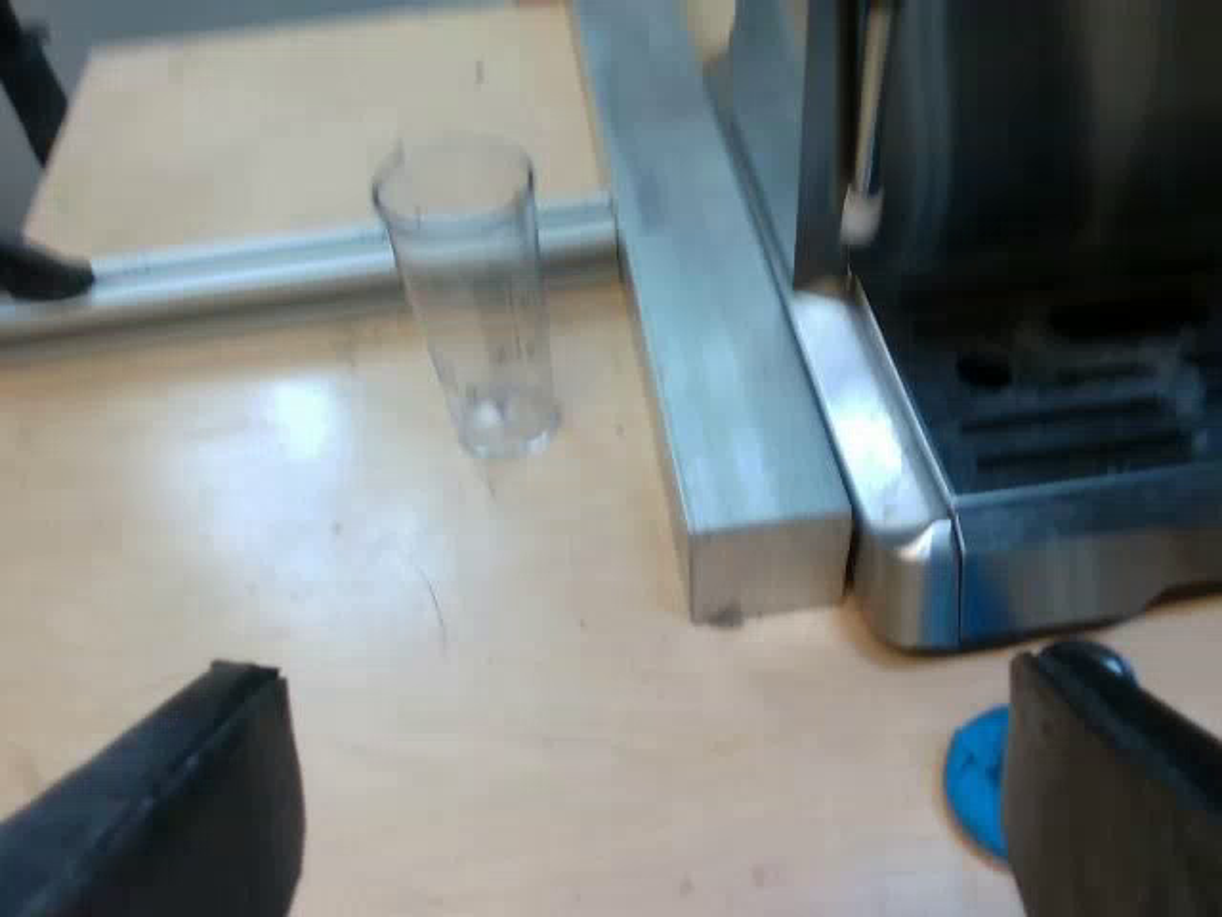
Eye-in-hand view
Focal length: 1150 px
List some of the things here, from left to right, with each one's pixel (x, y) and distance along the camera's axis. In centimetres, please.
- clear plastic cup: [464, 205]; 44.1 cm
- metal rectangular bar: [577, 239]; 56.1 cm
- metal rectangular bar: [762, 520]; 39.4 cm
- blue round object: [974, 761]; 36.3 cm
- silver espresso machine: [991, 232]; 41.9 cm

